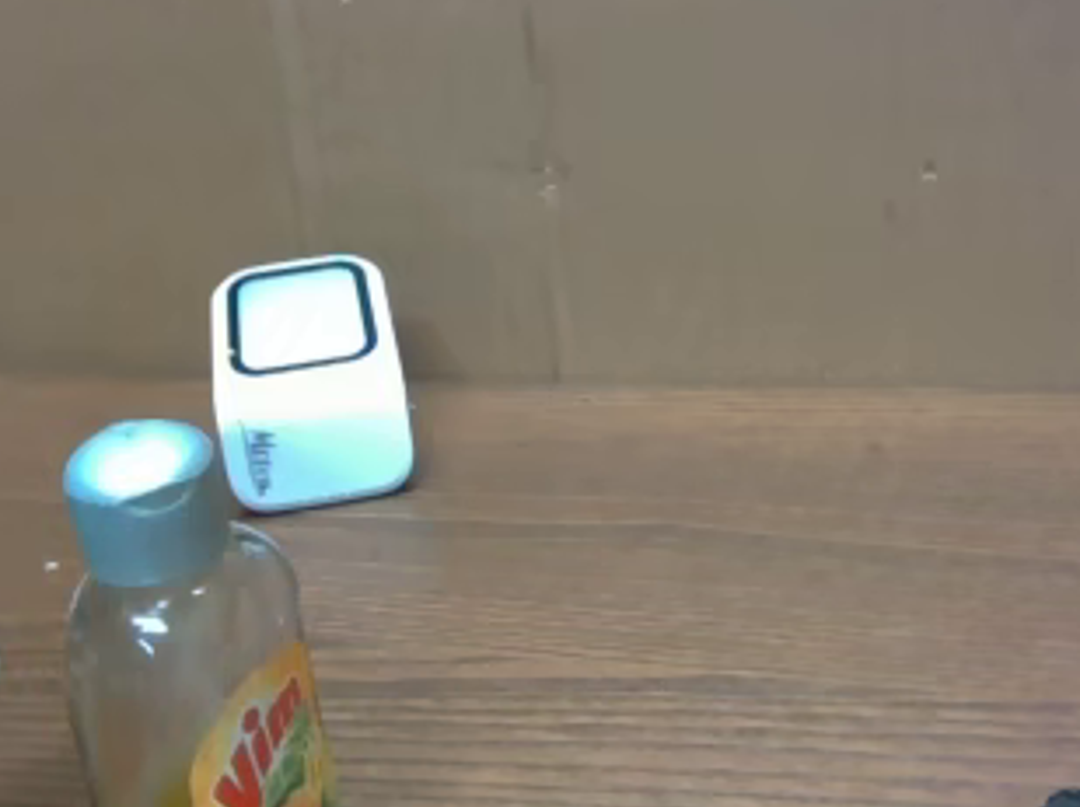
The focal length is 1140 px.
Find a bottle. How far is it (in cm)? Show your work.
Pixel: (197, 724)
Opposite edges: (85, 767), (318, 717)
Span in pixels = √((318 − 85)² + (767 − 717)²) = 238 px
Actual span ≈ 5.2 cm
Depth = focal length × actual span ÷ span in pixels = 1140 × 5.2 ÷ 238 = 24.9 cm
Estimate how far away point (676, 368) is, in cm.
64.0
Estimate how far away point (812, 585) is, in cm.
44.8
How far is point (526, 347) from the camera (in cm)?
66.1
